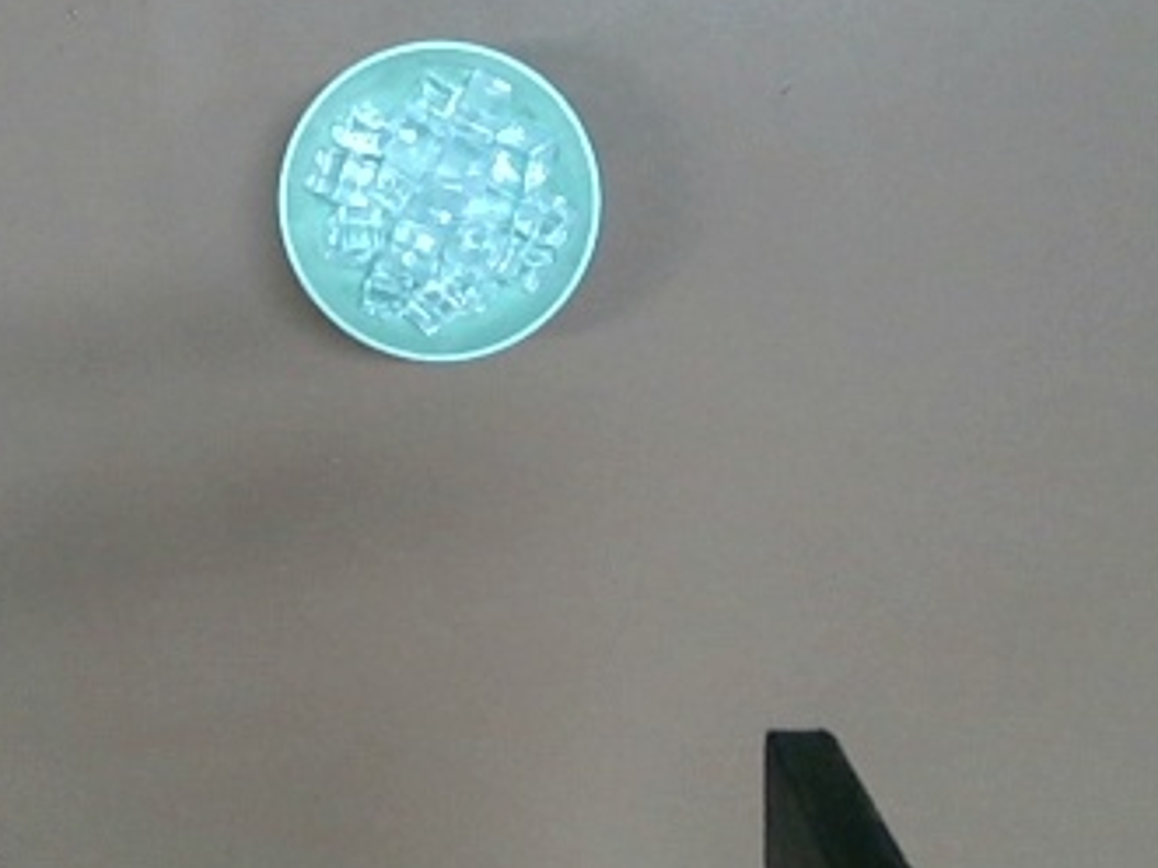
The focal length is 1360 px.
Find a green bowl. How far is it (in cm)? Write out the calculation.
Position in the image: (505, 299)
Endpoints: (281, 201), (599, 201)
Apparent size = 599 - 281 = 318 px
Real size ≈ 13.5 cm
Depth = focal length * real size / apparent size = 1360 * 13.5 / 318 = 57.7 cm
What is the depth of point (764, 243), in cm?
61.9
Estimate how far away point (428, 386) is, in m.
0.630
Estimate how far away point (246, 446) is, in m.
0.635
